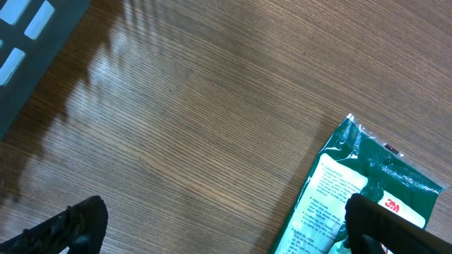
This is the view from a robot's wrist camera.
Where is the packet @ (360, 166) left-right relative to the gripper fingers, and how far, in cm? Should be 13.2 centimeters to the right.
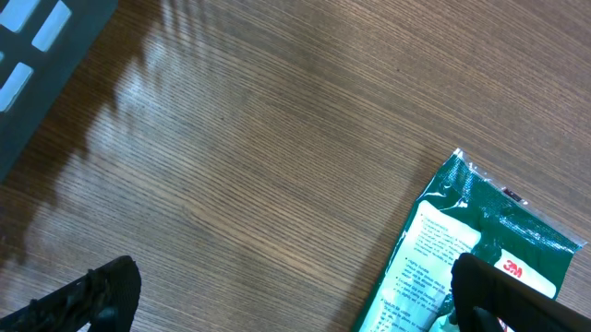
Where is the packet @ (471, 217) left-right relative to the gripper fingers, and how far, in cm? Should be 13.4 centimeters to the right.
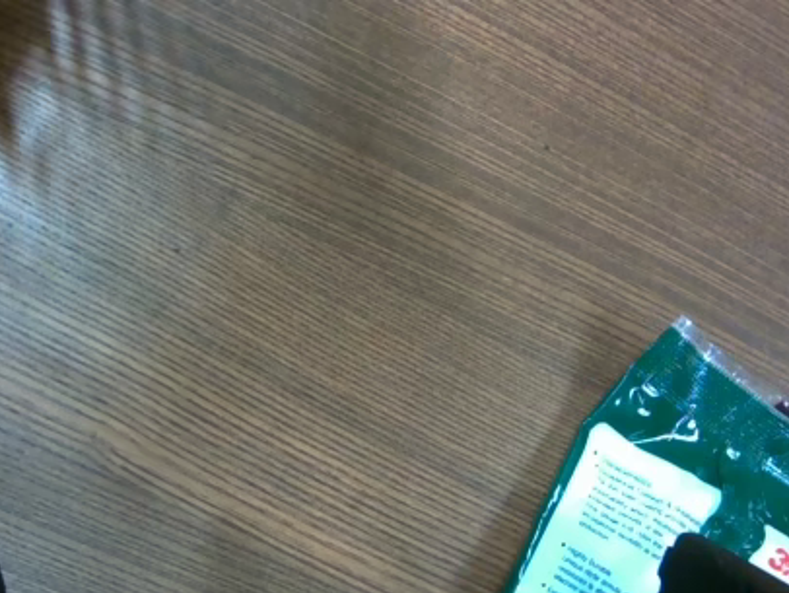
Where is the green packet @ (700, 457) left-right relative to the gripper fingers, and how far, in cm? Should be 13.4 centimeters to the right.
